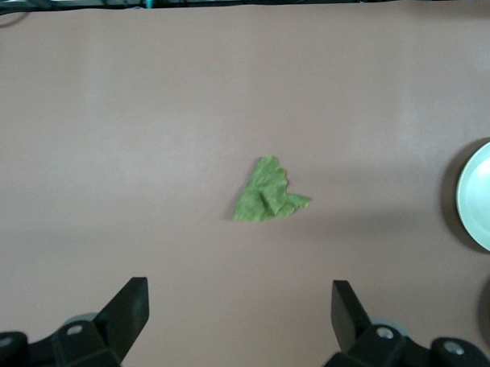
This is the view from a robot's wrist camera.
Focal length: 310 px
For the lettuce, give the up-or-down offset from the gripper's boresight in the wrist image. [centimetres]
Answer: 1.0 cm up
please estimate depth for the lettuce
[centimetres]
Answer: 49.4 cm
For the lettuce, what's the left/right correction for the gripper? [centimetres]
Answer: 2.2 cm to the right
